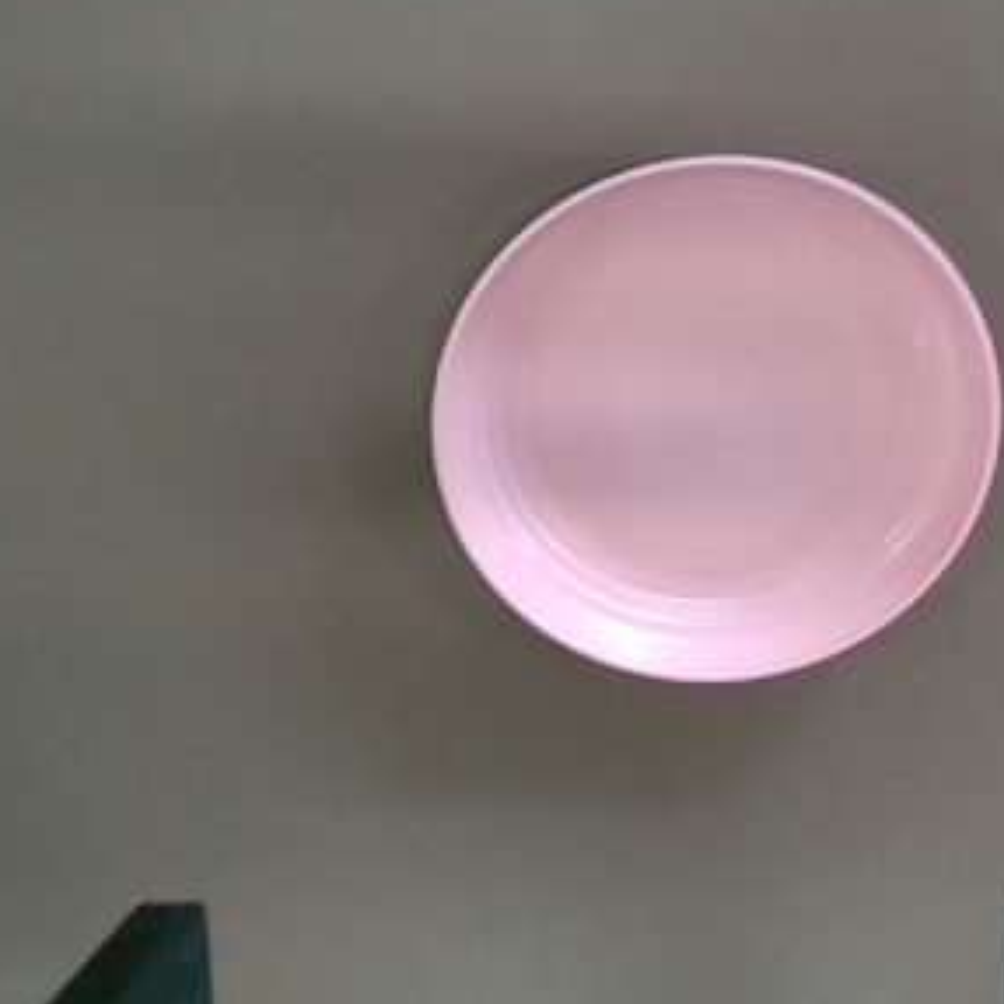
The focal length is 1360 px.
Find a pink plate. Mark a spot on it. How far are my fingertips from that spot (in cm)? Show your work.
Where the fingertips would meet: at (614, 930), depth ≈ 16.4 cm
Pink plate: at (715, 418), depth ≈ 49.6 cm
Ahead = object depth − fingertip depth = 49.6 − 16.4 = 33.2 cm
Right of the fingertips ≈ 1.6 cm
Down from the fingertips ≈ -6.2 cm
Straight-line distance = √(ahead² + right² + down²) = √(33.2² + 1.6² + (-6.2)²) = 33.8 cm
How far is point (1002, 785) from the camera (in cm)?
56.7
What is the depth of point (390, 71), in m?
0.442
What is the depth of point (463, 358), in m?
0.464
